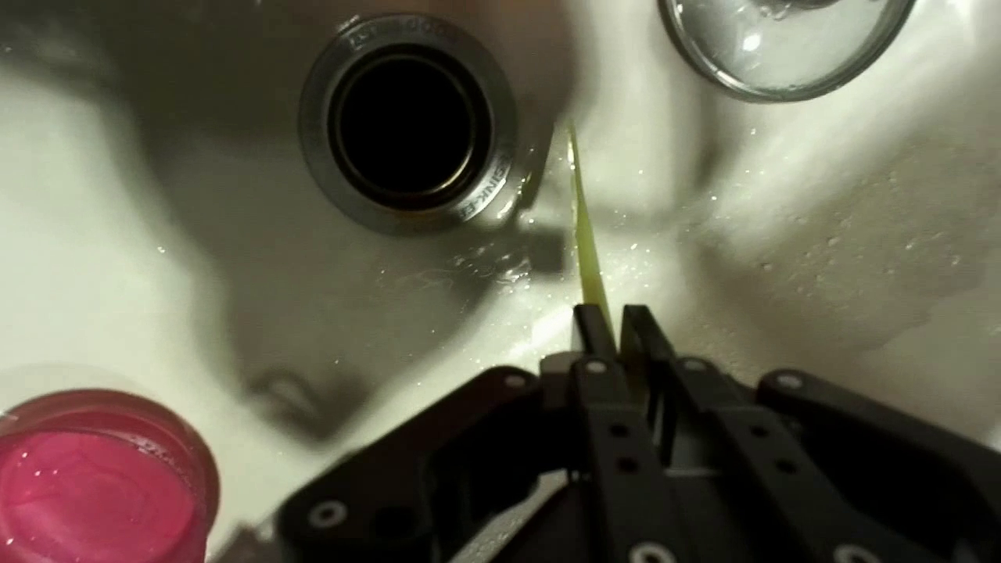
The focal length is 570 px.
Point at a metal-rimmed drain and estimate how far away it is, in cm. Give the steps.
Position in the image: (408, 112)
Endpoints: (299, 123), (517, 123)
Apparent span = 517 - 299 = 218 px
True span ≈ 11.4 cm
Depth = focal length · true span / apparent span = 570 · 11.4 / 218 = 29.8 cm
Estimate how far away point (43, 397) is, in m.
0.286
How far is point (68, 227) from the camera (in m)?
0.274
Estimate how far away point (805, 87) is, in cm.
32.7
